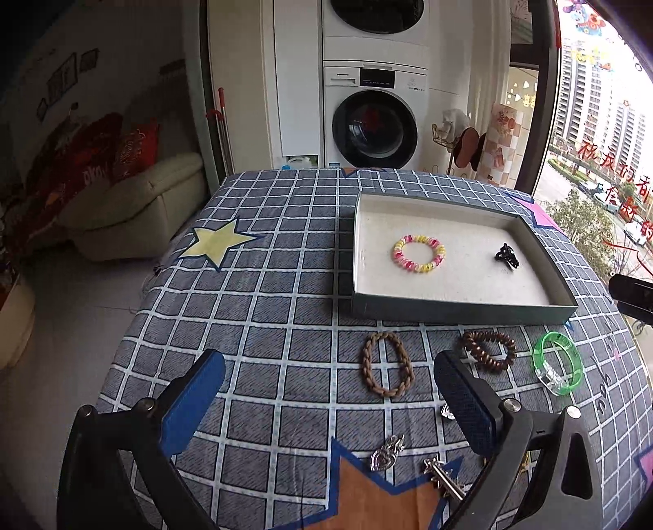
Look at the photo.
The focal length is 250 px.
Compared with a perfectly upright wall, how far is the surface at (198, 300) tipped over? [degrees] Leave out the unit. 90
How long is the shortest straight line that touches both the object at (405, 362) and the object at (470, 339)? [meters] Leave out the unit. 0.06
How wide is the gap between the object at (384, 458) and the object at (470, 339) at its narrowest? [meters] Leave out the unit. 0.09
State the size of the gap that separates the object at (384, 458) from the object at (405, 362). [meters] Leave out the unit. 0.03
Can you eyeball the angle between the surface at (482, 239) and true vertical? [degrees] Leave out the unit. 89
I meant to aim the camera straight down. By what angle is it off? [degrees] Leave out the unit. 48
